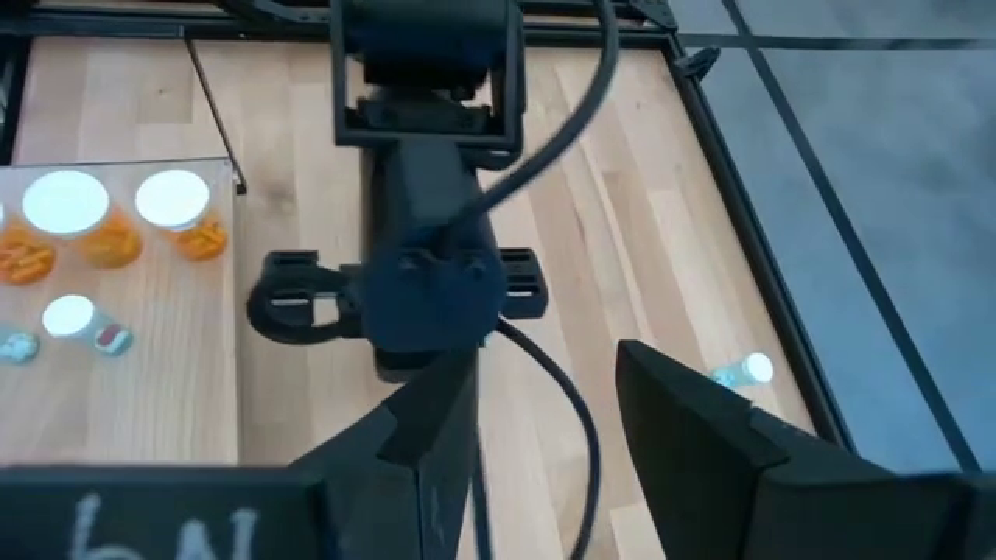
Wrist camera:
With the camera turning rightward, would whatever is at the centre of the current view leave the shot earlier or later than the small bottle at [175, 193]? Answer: later
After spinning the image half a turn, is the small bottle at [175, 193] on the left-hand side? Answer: no
